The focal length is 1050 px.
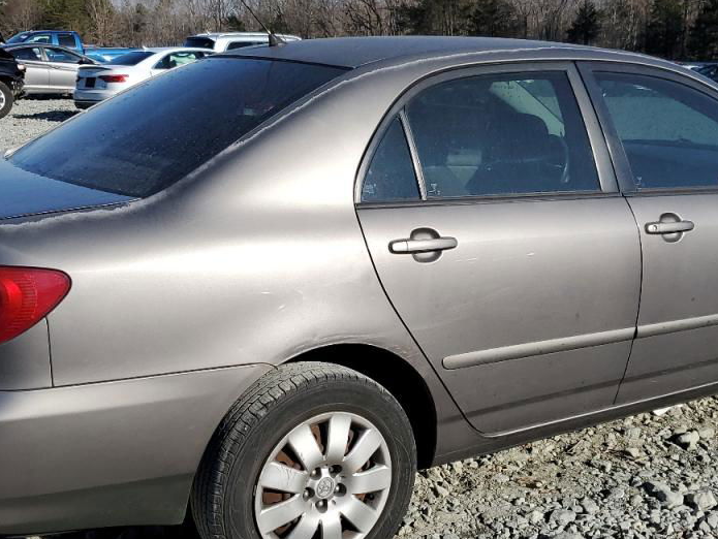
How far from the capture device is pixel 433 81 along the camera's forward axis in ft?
11.6

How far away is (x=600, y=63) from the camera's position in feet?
13.0

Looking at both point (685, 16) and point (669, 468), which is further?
point (685, 16)

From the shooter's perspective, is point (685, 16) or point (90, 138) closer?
point (90, 138)

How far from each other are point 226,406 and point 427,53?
56.9 inches

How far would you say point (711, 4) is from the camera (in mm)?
60245

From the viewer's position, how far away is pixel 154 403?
2876mm

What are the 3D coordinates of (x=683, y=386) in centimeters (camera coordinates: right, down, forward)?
(127, 46, 405)

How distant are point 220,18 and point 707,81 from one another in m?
60.4

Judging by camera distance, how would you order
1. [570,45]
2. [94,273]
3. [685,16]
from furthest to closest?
[685,16] → [570,45] → [94,273]

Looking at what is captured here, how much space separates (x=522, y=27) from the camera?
6919 cm

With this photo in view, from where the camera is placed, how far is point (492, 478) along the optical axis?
13.4 feet

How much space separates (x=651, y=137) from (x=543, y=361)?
1127 millimetres

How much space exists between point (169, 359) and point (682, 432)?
2598mm

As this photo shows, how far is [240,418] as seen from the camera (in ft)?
9.75

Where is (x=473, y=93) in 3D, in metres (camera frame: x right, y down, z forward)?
(0.40, -0.61, 3.64)

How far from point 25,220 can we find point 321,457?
108 cm

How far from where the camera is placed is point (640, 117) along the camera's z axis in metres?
4.09

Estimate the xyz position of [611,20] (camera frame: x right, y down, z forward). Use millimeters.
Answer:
(16899, -16691, 70426)

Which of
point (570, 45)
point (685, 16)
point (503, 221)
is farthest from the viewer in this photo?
point (685, 16)

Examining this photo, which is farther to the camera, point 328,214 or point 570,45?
point 570,45

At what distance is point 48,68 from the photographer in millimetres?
25204

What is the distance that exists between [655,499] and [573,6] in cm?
7271
